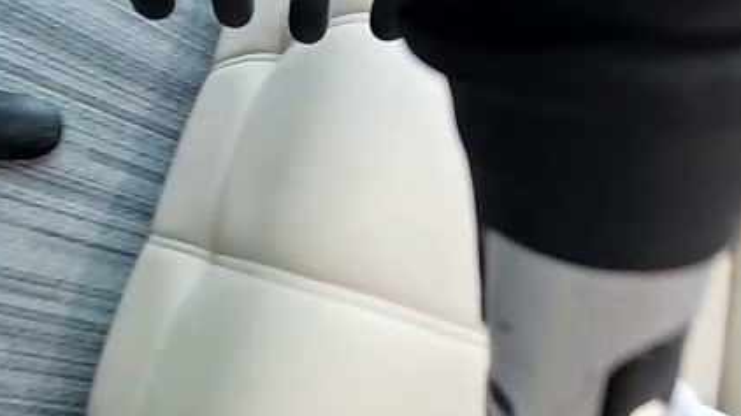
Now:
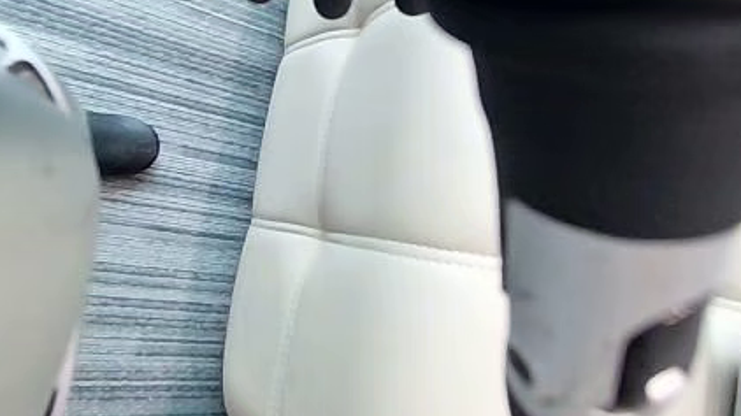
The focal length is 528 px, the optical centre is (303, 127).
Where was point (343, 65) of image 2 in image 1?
[258, 88]
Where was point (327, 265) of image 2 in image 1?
[210, 290]
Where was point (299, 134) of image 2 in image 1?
[209, 152]
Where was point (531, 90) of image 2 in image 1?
on the gripper
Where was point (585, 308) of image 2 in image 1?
moved
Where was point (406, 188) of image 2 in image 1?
[293, 217]
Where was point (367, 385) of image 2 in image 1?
out of view
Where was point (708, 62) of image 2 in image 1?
on the gripper
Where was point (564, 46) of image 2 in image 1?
on the gripper
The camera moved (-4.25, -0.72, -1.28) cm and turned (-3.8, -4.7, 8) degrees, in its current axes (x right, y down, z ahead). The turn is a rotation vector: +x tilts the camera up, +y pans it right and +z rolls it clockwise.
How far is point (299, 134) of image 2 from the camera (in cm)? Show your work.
Match in image 1: (209, 152)
Lens distortion: small
With the camera's turn undone = (209, 152) rotated by (3.8, 4.7, -8) degrees = (255, 127)
Disparity in x = 255 - 299 = -44 px
Pixels from centre = 255 - 303 = -48 px
Depth = (focal length · move right - pixels from centre · move ahead) / disparity = (528 · (-4.25) - (-48) · (-1.28)) / (-44) = (-2244 - 61.44) / (-44) = -2305.44 / (-44) = 52.4 cm
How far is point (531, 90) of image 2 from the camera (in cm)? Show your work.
Match in image 1: it moves with the camera, so can't triangulate
Depth by eye ≈ 5.7 cm
